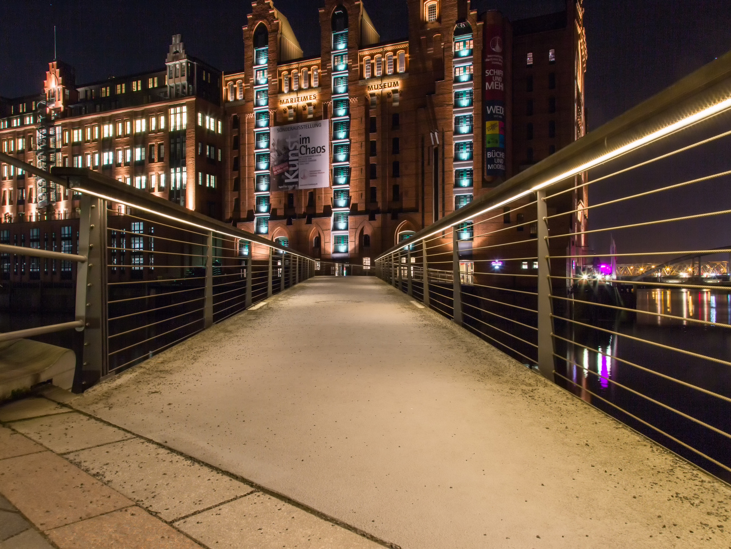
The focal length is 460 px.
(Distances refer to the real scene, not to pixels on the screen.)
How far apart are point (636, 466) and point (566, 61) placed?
5335 cm

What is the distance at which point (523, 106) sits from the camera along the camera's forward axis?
159ft

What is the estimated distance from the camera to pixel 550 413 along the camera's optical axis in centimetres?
277

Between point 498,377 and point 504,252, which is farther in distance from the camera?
point 504,252

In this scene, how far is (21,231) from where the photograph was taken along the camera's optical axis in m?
54.3

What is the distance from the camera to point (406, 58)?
160ft

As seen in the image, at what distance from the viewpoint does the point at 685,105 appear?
2023 millimetres

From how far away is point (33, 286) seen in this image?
48.6 meters

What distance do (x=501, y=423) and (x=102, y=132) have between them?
6552 cm

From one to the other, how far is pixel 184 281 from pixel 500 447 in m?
40.7

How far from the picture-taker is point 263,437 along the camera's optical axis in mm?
2457

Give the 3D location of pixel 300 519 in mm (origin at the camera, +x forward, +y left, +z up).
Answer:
(1736, 245, -924)

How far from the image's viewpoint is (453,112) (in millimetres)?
45814

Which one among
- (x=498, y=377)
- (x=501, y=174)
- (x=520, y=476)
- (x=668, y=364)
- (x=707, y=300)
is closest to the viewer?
(x=520, y=476)

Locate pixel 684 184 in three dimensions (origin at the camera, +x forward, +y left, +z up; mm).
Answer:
(2259, -1530, 431)

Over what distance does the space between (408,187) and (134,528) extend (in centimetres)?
4767

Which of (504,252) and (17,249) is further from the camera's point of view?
(504,252)

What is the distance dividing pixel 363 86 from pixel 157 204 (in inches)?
1936

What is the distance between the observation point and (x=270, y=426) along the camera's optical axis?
2.61 metres

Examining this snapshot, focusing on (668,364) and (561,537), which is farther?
(668,364)

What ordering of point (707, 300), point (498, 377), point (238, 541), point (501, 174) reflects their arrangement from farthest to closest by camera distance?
1. point (707, 300)
2. point (501, 174)
3. point (498, 377)
4. point (238, 541)

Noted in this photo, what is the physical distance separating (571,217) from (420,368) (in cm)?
4987

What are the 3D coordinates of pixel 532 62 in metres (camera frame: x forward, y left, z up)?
(47.89, -17.12, 21.79)
